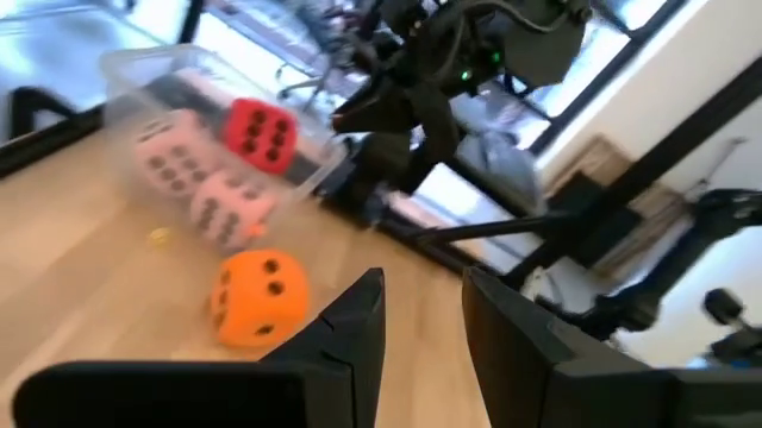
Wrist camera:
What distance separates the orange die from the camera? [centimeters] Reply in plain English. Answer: About 38.5 centimetres.
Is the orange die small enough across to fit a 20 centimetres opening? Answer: Yes
